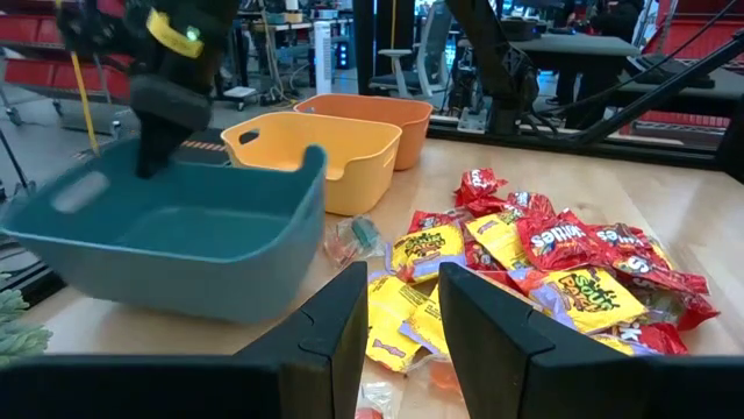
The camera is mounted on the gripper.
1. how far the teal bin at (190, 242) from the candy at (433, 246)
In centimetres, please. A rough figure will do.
About 23 centimetres.
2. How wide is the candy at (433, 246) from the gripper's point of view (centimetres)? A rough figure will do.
7 centimetres, roughly.
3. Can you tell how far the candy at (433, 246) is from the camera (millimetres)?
344 millimetres from the camera.
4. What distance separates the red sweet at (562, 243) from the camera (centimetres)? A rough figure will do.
31 centimetres, roughly.
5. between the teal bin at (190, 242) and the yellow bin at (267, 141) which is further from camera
Looks like the yellow bin.
